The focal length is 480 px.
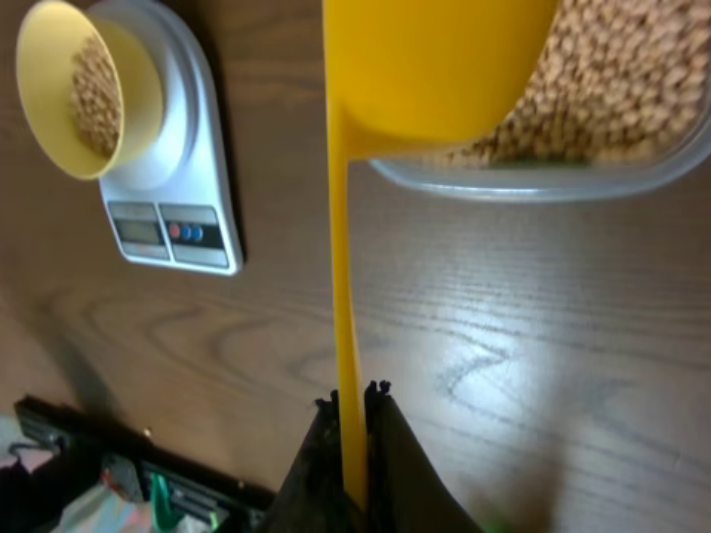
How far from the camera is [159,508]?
1.837 feet

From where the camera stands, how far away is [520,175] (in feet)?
0.72

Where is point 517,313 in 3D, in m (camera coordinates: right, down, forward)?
(0.104, 0.030, 0.310)

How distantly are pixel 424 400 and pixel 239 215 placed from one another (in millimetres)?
210

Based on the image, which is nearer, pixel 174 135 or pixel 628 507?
pixel 628 507

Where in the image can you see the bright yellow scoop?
[430,67]

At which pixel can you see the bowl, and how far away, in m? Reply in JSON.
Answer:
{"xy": [91, 92], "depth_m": 0.368}

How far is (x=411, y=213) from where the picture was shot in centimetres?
32.5

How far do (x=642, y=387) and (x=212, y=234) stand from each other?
0.32 meters

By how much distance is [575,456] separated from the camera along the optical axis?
1.054 ft

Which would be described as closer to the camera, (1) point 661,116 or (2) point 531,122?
(1) point 661,116

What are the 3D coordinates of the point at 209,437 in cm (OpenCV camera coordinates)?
(-16.0, 18.7, 52.1)

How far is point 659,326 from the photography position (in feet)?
0.90

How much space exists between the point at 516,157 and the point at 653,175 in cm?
6.6

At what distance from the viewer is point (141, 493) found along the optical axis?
1.909 feet

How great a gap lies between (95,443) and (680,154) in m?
0.68

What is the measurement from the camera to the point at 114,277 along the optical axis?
0.52m

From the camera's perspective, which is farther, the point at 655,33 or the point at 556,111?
the point at 556,111

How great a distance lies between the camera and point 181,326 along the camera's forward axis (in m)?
0.48
